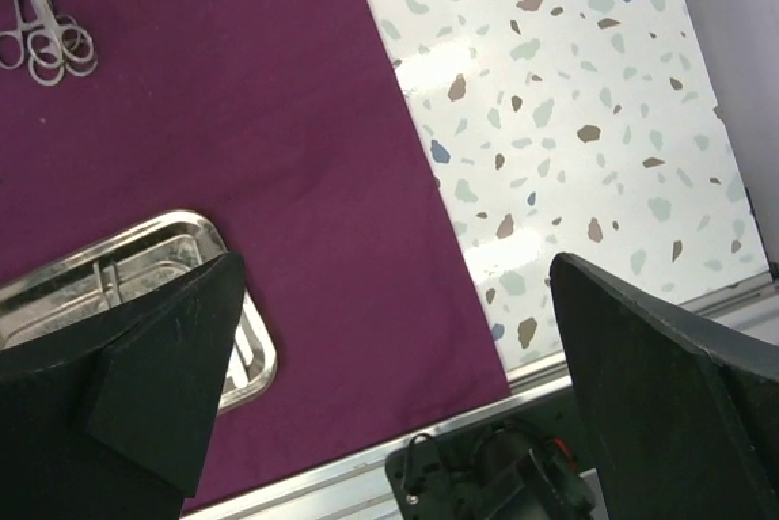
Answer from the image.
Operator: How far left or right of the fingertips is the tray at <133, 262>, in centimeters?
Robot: left by 21.3 centimeters
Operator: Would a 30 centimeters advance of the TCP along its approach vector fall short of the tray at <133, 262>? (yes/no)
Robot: no
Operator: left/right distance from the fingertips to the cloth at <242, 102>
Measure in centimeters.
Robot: left by 12.5 centimeters
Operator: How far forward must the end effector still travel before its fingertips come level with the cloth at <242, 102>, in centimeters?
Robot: roughly 24.7 centimeters
